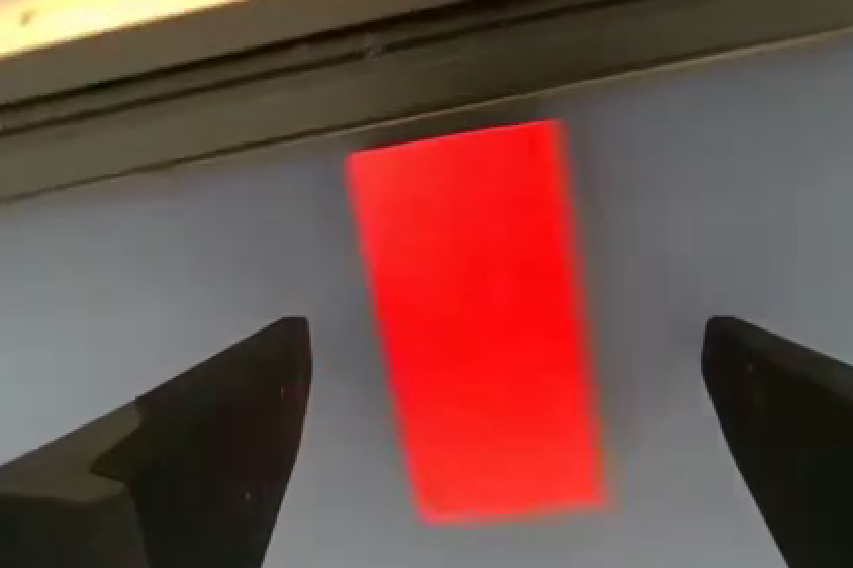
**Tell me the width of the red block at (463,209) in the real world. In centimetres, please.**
approximately 2.8 centimetres

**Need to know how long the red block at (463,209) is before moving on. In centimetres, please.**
approximately 5.8 centimetres

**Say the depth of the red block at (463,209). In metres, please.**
approximately 0.090 metres

